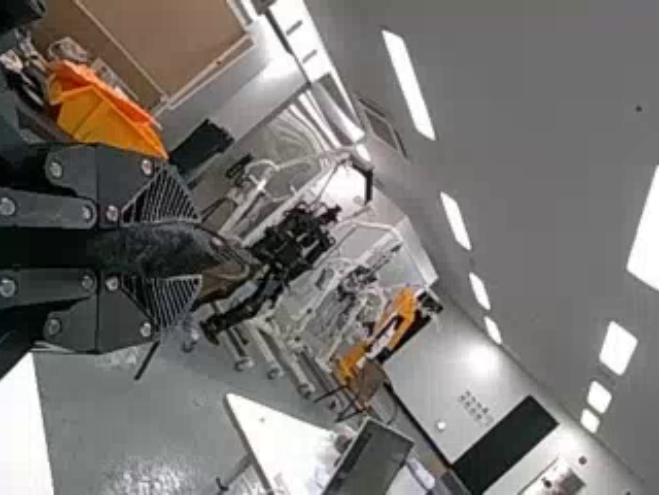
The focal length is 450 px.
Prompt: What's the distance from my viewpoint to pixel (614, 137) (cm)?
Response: 243.9

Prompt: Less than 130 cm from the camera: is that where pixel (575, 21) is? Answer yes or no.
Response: No.

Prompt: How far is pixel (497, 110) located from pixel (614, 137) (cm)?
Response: 96.1

